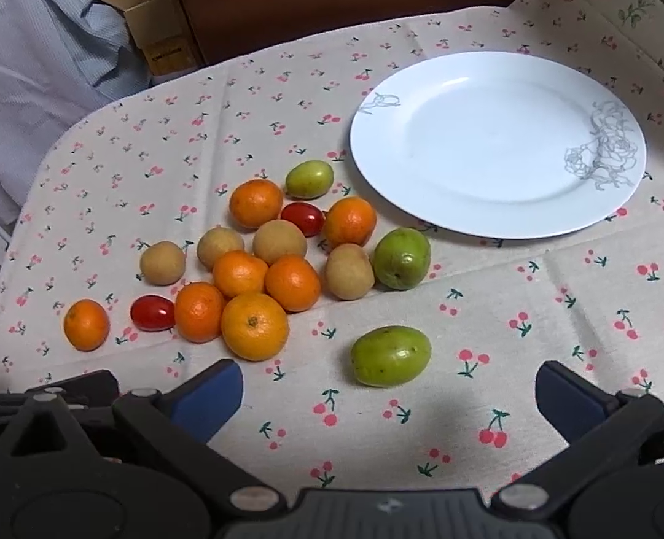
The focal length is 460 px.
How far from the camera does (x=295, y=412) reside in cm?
21.4

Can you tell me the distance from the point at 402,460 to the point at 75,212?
1.109 ft

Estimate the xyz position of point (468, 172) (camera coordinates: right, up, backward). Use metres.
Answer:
(0.087, 0.062, -0.279)

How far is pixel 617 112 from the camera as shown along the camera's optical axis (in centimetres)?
27.2

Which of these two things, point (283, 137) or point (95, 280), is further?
point (283, 137)

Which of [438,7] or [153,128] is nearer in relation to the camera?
[153,128]

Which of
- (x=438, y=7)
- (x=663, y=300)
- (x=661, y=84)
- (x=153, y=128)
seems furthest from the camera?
(x=438, y=7)

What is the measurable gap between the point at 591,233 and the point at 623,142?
8.5 centimetres

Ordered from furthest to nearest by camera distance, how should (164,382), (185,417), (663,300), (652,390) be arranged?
(164,382) > (663,300) > (652,390) > (185,417)

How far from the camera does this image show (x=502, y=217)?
0.242m

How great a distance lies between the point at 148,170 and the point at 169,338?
176mm

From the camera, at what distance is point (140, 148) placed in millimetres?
392

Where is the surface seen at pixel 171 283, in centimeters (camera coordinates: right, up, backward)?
(-10.4, -1.0, -28.4)

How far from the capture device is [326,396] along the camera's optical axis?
0.216 metres

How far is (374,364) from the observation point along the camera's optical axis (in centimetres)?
19.7

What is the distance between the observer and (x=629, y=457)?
62 mm

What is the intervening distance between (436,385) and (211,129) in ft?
0.960

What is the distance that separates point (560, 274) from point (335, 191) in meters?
0.153

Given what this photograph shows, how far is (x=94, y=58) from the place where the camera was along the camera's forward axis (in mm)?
589

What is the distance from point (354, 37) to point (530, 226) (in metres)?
0.299

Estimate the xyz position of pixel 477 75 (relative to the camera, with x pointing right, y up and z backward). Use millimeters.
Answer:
(115, 159, -335)

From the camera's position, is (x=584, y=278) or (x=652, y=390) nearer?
(x=652, y=390)

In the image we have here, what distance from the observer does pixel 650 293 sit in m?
0.201
